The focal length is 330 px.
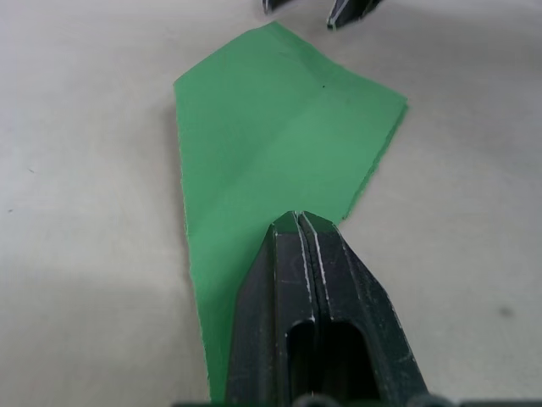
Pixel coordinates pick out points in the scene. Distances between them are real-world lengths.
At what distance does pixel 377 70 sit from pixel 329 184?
3.22 inches

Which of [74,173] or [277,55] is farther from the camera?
[277,55]

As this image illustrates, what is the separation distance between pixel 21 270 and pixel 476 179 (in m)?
0.155

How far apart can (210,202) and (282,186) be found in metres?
0.024

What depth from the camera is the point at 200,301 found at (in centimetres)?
8.7

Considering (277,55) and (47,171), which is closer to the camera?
(47,171)

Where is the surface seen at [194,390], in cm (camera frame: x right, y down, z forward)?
(-1.8, 4.4, 7.8)

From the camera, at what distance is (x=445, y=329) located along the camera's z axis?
0.093 meters

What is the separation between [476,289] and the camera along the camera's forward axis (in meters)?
0.101

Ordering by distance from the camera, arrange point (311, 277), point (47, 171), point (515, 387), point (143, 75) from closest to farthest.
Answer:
point (311, 277)
point (515, 387)
point (47, 171)
point (143, 75)

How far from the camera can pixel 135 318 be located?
3.37 inches

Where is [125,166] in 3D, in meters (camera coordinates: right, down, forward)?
(-0.049, -0.012, 0.113)

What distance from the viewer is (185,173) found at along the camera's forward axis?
11.0 cm

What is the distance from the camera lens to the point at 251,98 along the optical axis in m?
0.130

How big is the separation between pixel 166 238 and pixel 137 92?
7.0 centimetres

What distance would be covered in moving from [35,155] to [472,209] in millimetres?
155

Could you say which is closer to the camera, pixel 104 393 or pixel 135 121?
pixel 104 393

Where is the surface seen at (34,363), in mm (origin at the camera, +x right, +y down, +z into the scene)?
(-56, 38, 78)

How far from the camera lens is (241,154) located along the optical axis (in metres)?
0.113

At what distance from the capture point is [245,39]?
0.154 meters

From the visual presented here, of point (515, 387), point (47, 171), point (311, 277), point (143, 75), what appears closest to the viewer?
point (311, 277)

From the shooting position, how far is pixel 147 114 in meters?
0.127
